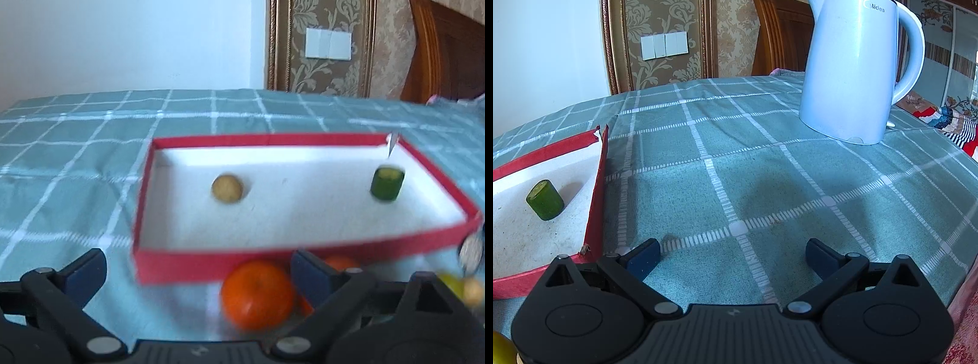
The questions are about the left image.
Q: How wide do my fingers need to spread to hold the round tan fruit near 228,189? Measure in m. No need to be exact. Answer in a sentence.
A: To fit around the round tan fruit near 228,189, the fingers should spread 0.03 m.
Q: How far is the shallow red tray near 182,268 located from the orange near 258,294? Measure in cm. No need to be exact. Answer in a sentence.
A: Between the shallow red tray near 182,268 and the orange near 258,294, the distance is 6 cm.
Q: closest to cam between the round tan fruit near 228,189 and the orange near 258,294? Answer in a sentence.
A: In this photo, of the round tan fruit near 228,189 and the orange near 258,294, the one closer to the camera is the orange.
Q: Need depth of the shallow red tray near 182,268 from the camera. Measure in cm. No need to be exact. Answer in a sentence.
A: The distance between the lens and the shallow red tray near 182,268 is 20 cm.
